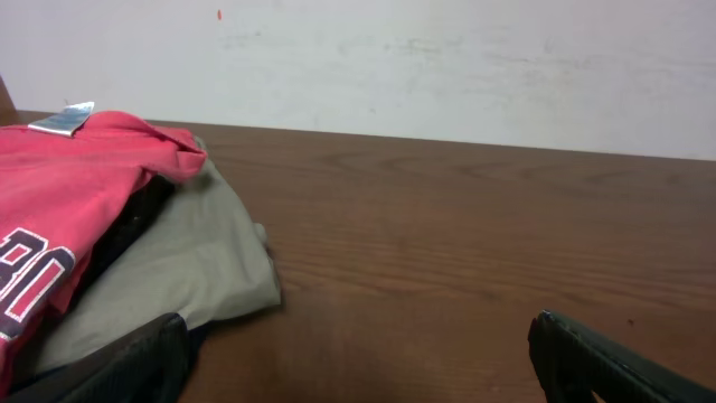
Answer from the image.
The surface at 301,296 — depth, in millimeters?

About 308 millimeters from the camera.

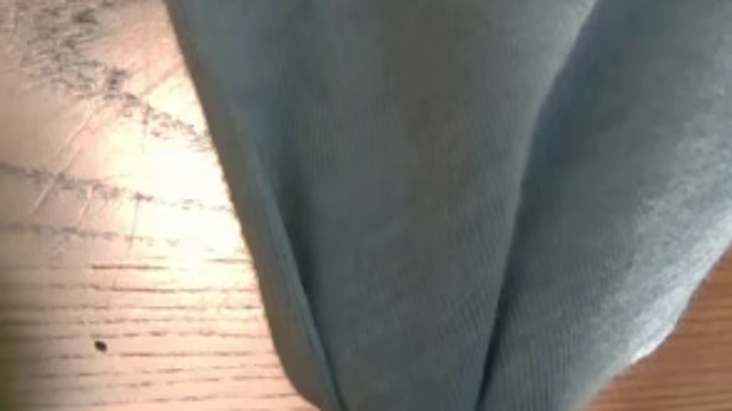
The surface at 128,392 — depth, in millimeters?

About 247 millimeters from the camera.

